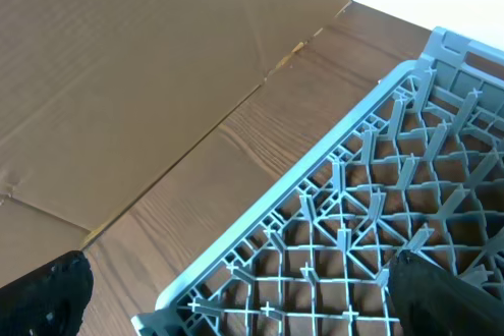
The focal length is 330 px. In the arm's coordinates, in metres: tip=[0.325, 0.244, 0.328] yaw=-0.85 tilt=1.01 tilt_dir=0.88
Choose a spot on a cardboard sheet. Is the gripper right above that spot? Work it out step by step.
Cardboard sheet: at (62, 94)
Going straight down, the gripper lands at: (308, 329)
Gap right in the picture ≈ -0.221 m
Gap up in the picture ≈ 0.215 m
Picture right, in the arm's axes = (cos(yaw), sin(yaw)) = (cos(-0.85), sin(-0.85)) = (0.660, -0.751)
Picture up, in the arm's axes = (-sin(yaw), cos(yaw)) = (0.751, 0.660)
Move = gap right × picture right + gap up × picture up = -0.221 × (0.660, -0.751) + 0.215 × (0.751, 0.660) = (0.016, 0.308) m
New position = tip + move = (0.325, 0.244) + (0.016, 0.308) = (0.341, 0.552) m
Length of the move = √(0.016² + 0.308²) = 0.308 m
Lined up (within 0.02 m)? 0.308 ≥ 0.02, so no
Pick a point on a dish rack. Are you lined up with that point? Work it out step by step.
Dish rack: at (398, 215)
Going straight down, the gripper lands at: (308, 329)
Gap right in the picture ≈ 0.119 m
Gap up in the picture ≈ 0.119 m
Picture right, in the arm's axes = (cos(yaw), sin(yaw)) = (cos(-0.85), sin(-0.85)) = (0.660, -0.751)
Picture up, in the arm's axes = (-sin(yaw), cos(yaw)) = (0.751, 0.660)
Move = gap right × picture right + gap up × picture up = 0.119 × (0.660, -0.751) + 0.119 × (0.751, 0.660) = (0.168, -0.011) m
New position = tip + move = (0.325, 0.244) + (0.168, -0.011) = (0.493, 0.233) m
Length of the move = √(0.168² + (-0.011)²) = 0.168 m
Lined up (within 0.02 m)? 0.168 ≥ 0.02, so no
